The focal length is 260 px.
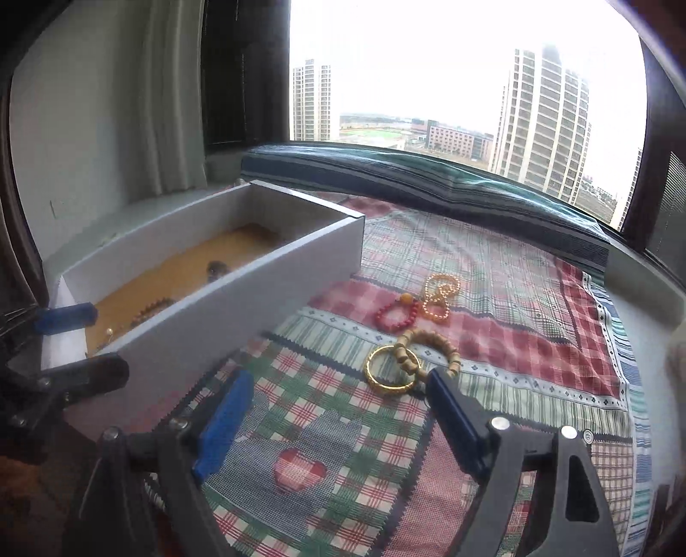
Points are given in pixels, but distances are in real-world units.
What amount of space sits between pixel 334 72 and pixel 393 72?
19.9 centimetres

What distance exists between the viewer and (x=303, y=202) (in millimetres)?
431

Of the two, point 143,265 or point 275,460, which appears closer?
point 275,460

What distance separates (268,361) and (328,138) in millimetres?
787

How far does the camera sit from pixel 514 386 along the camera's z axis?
26.3 centimetres

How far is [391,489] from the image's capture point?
187mm

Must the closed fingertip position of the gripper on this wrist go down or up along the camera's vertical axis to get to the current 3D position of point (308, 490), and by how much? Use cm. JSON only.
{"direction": "down", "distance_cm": 13.2}

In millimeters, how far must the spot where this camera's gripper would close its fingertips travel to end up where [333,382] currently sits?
160

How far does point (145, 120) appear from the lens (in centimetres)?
62.8

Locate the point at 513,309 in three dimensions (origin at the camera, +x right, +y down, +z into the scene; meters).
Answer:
(0.284, 0.022, 0.360)

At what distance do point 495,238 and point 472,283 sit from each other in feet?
0.70

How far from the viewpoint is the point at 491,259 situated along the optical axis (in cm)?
47.7

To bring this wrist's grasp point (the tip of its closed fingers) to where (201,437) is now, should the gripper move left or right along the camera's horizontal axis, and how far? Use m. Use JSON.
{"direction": "left", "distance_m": 0.043}

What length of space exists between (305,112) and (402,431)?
0.96 meters

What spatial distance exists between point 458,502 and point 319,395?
0.603ft

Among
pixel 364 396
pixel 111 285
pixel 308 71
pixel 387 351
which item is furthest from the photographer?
pixel 308 71

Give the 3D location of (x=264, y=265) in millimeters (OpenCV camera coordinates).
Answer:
(-80, -34, 277)

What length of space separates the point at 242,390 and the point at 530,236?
70.1 cm

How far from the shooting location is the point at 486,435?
2.53 inches

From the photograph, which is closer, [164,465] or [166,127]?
[164,465]

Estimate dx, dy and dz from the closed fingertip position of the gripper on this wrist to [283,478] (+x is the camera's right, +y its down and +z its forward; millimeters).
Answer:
(-50, 124, 60)

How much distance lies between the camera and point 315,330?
332mm

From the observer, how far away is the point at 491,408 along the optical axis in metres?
0.24

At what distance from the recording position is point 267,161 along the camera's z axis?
2.460 feet

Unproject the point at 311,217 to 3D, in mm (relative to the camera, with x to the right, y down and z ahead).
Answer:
(-45, -133, 433)

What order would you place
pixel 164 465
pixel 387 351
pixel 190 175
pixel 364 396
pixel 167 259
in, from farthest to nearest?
pixel 190 175, pixel 167 259, pixel 387 351, pixel 364 396, pixel 164 465

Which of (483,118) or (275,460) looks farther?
(483,118)
